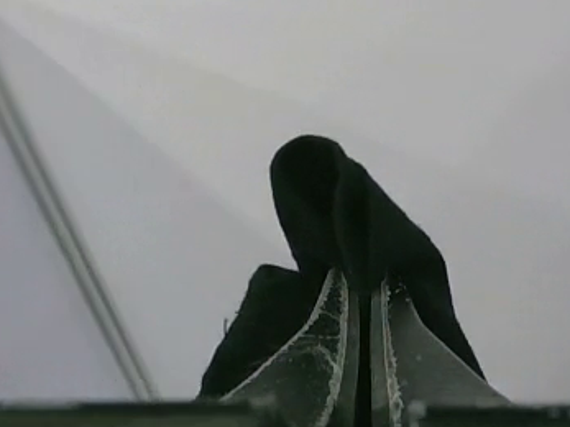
Point (544, 357): more than 50 cm from the lens or not?
Yes.
Point (429, 181): more than 200 cm from the lens or not?
No.
Point (375, 160): more than 170 cm from the lens or not?
No.
Point (160, 105): more than 52 cm from the lens or not?
Yes.
Point (32, 130): more than 200 cm from the lens or not?
No.
Point (102, 89): more than 50 cm from the lens or not?
Yes.
